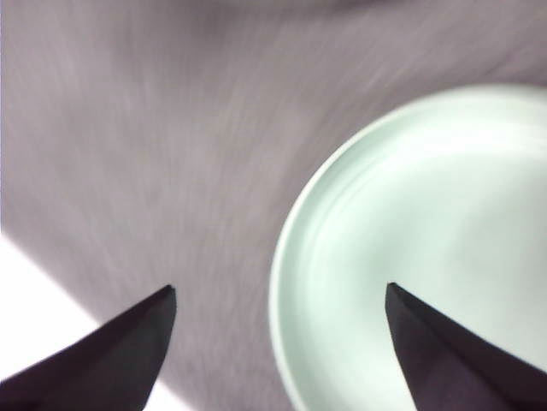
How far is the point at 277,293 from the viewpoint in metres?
0.20

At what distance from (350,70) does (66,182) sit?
0.20 m

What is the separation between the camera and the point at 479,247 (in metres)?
0.20

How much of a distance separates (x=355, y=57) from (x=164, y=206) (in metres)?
0.15

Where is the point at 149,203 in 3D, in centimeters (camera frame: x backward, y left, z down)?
(-24.8, 8.4, -0.1)

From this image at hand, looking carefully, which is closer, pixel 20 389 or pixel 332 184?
pixel 20 389

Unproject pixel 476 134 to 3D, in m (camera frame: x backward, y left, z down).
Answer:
(-0.200, -0.101, -0.036)

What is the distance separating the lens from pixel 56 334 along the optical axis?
0.825 feet

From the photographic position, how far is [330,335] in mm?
210

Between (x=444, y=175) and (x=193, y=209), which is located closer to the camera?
(x=444, y=175)

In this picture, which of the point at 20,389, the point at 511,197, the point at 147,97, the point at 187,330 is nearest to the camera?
the point at 20,389

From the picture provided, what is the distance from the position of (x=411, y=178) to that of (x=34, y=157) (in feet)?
0.81

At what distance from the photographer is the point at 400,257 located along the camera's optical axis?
208mm

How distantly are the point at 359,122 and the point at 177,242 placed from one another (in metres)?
0.13

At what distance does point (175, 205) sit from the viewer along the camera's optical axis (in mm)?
244

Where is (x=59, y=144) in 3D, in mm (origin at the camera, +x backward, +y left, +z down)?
(-264, 151, -41)

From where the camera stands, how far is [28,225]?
264mm

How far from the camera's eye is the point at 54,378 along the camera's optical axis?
0.07m

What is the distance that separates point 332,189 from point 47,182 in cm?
19.5

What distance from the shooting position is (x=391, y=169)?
208 mm

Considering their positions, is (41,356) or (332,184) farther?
(41,356)

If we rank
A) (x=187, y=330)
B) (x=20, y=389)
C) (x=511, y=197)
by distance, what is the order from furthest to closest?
(x=187, y=330) > (x=511, y=197) > (x=20, y=389)
